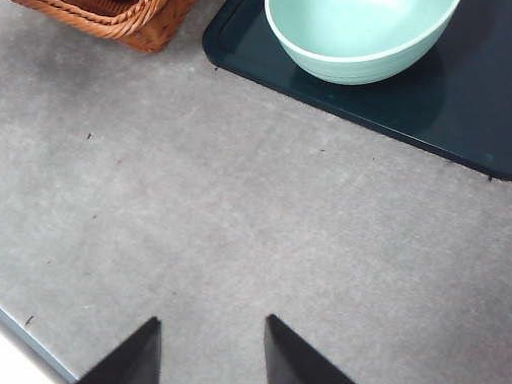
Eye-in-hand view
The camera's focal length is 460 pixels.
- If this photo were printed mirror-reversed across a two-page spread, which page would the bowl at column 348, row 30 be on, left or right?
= left
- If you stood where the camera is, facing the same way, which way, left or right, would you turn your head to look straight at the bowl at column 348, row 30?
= right
